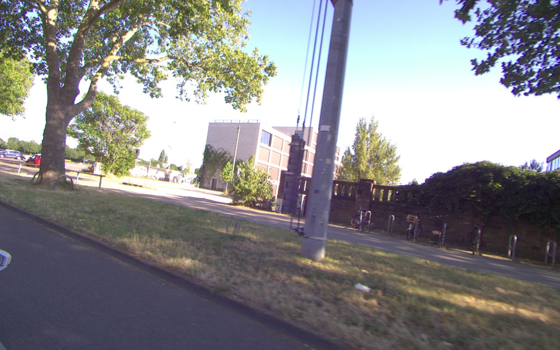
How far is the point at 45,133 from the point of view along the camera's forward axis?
12.7m

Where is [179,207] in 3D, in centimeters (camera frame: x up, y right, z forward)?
(-99, -425, 1197)

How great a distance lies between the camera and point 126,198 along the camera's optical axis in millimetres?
12274

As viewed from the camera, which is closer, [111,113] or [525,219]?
[525,219]

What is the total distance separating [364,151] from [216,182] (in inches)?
1689

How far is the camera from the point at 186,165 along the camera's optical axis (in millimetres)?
60034

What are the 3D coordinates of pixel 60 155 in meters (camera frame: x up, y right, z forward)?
(1.19, -9.87, 12.86)

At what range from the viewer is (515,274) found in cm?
773

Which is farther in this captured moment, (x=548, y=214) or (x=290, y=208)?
(x=548, y=214)

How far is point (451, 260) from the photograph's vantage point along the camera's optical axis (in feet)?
27.7

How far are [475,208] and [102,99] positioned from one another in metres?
38.0

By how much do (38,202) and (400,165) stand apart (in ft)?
82.1

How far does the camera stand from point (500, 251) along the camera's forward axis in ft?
38.0

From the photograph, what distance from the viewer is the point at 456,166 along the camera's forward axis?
41.3ft

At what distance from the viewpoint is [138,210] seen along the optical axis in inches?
344

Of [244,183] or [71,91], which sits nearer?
[71,91]

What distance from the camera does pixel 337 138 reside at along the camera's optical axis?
6.11 metres

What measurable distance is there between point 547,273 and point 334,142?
8008 millimetres

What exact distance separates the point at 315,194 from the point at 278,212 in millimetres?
10723

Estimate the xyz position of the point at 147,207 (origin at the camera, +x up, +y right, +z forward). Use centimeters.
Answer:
(-85, -482, 1039)

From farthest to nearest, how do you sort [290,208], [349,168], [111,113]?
[111,113], [349,168], [290,208]

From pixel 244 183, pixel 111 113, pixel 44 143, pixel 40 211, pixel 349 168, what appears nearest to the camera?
pixel 40 211

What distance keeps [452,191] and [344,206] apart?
196 inches
